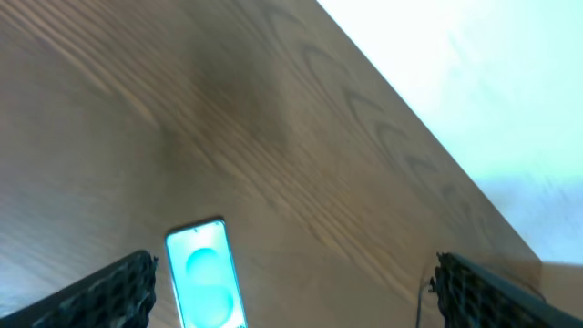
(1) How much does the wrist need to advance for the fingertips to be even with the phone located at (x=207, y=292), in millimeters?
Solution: Measured along the approach axis, the fingertips are short of the phone located at (x=207, y=292) by 166 mm.
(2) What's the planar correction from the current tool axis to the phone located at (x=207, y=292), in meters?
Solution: To line the gripper up with the phone located at (x=207, y=292) in its own frame, it should move 0.098 m to the left and 0.207 m down.
